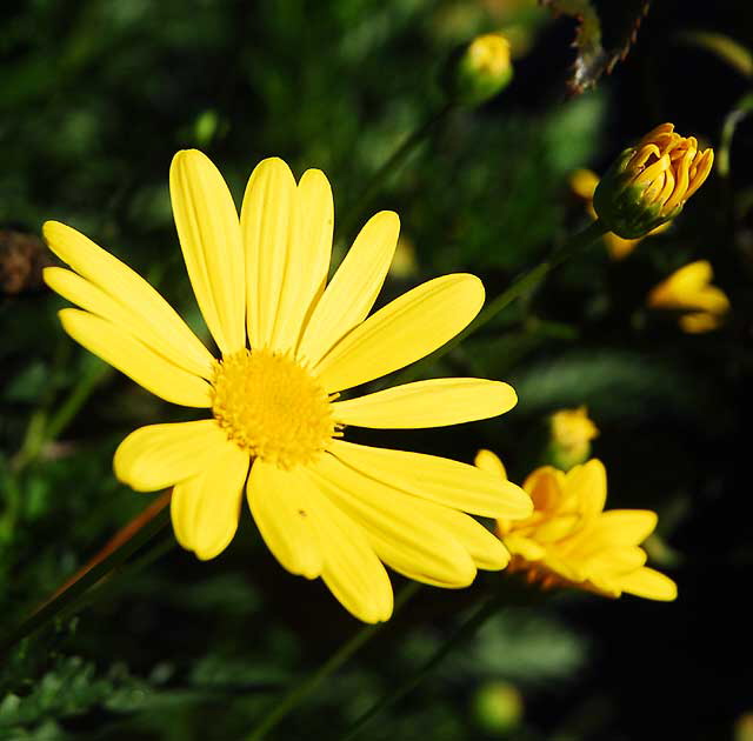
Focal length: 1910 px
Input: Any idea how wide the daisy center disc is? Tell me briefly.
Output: I'd estimate 0.6 inches.
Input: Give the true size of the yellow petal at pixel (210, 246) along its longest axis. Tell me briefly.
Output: Around 0.9 inches, longest side.
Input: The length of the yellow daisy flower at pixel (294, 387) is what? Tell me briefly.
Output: Approximately 2.3 inches.
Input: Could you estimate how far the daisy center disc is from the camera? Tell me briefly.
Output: Roughly 8.1 inches from the viewpoint.
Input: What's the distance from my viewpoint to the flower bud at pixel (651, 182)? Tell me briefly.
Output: It's roughly 7.7 inches from the lens.
